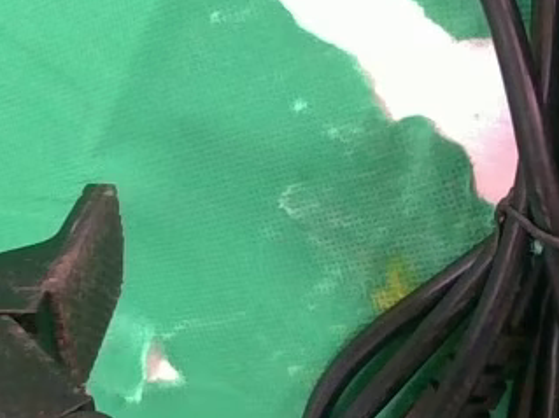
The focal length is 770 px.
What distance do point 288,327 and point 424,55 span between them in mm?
78

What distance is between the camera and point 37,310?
118mm

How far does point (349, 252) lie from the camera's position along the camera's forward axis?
0.618 ft

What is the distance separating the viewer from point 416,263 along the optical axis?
0.183 meters

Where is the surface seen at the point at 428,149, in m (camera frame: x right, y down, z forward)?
(0.035, -0.014, 0.175)

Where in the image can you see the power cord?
[554, 105]

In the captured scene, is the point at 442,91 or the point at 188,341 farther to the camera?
the point at 188,341

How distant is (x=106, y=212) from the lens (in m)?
0.152

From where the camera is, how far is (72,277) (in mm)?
131

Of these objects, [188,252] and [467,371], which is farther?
[188,252]

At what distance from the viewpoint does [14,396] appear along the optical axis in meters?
0.097

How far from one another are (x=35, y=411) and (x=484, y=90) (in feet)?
0.383

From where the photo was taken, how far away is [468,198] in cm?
17.5

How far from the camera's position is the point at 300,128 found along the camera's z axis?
186mm

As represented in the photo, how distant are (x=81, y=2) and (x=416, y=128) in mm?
94

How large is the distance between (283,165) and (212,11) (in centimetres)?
4.2

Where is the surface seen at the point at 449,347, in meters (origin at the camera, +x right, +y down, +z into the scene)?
(0.039, 0.031, 0.174)
